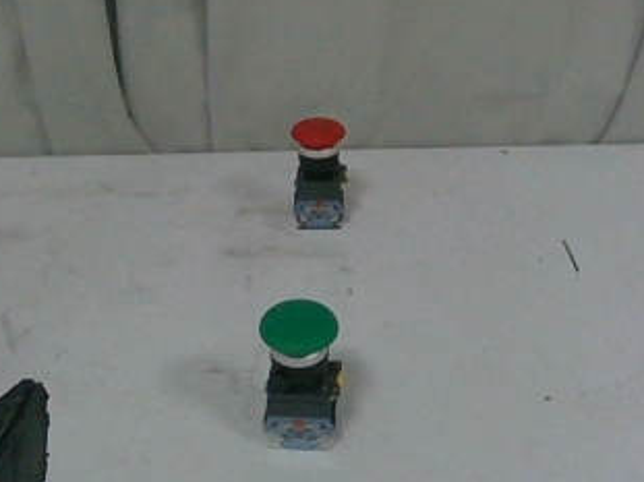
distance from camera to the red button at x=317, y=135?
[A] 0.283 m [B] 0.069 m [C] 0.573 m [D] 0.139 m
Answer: C
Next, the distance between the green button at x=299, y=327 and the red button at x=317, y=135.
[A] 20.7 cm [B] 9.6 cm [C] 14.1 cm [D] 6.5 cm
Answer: A
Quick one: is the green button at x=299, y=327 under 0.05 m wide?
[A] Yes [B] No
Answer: A
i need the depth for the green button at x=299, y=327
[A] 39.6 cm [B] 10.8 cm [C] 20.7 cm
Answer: A
